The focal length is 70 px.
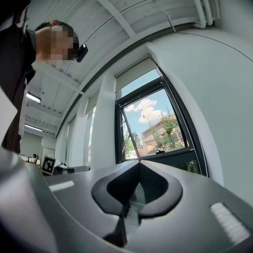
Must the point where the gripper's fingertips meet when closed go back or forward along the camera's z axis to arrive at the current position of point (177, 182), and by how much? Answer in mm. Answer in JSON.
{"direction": "back", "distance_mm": 60}

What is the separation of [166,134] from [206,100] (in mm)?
527

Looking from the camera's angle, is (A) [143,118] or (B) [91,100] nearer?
(A) [143,118]

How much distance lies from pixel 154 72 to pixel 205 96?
78.5 cm

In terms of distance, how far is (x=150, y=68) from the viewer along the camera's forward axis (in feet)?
2.650

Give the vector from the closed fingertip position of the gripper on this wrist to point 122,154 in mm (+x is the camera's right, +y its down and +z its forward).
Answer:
(-58, 246, 692)

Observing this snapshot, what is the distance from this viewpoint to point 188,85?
0.922 ft

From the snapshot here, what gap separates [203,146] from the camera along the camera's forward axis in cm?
29.1

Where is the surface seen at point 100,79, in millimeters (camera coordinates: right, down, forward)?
(-543, -910, 1321)

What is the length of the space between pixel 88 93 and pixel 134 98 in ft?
4.203

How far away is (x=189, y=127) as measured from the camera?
16.18 inches

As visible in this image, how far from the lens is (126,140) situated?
94.8 cm

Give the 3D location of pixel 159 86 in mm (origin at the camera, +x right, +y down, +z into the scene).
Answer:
(360, -458, 734)

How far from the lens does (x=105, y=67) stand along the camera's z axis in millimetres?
1255

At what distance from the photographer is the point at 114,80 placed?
124.0 centimetres

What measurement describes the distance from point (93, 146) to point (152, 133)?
0.611 metres

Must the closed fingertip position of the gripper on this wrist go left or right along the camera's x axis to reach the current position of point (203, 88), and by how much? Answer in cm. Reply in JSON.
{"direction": "right", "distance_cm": 35.4}

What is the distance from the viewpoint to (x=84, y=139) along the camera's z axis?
134.5 centimetres

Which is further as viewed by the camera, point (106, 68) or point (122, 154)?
point (106, 68)

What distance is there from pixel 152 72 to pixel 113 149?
107.2 cm

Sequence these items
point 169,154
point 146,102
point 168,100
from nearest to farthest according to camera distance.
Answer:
point 169,154, point 168,100, point 146,102

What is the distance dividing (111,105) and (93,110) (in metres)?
0.644

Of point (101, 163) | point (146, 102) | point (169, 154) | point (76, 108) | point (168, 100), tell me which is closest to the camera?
point (169, 154)

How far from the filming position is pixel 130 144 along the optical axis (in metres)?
0.918

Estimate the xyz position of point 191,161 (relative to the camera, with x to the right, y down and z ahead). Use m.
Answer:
(0.424, 0.241, 0.358)

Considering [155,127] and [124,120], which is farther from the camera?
[124,120]

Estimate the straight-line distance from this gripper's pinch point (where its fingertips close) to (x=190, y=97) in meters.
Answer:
0.408
